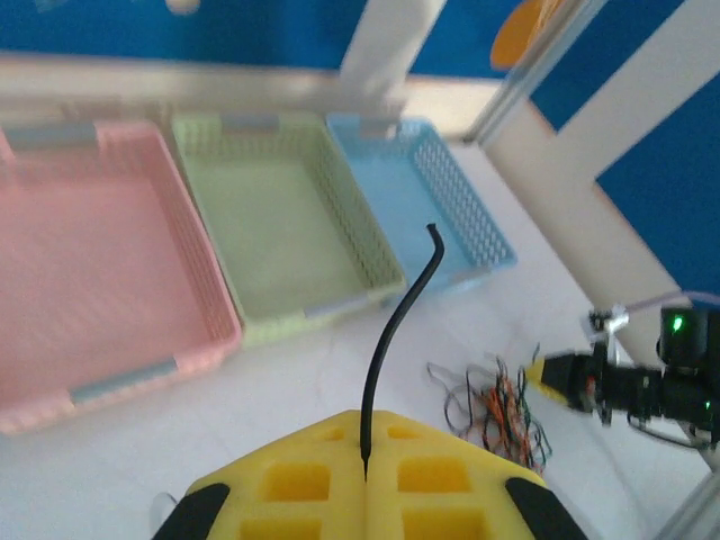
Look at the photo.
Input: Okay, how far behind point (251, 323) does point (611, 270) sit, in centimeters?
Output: 35.0 cm
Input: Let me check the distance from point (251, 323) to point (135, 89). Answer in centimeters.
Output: 32.1 cm
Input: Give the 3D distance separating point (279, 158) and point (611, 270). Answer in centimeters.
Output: 60.5 cm
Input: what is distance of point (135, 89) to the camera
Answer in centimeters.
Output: 51.7 cm
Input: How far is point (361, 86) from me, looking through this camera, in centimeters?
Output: 68.1 cm
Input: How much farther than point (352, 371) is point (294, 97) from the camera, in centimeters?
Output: 10.2 cm
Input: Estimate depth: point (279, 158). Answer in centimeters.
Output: 66.4 cm
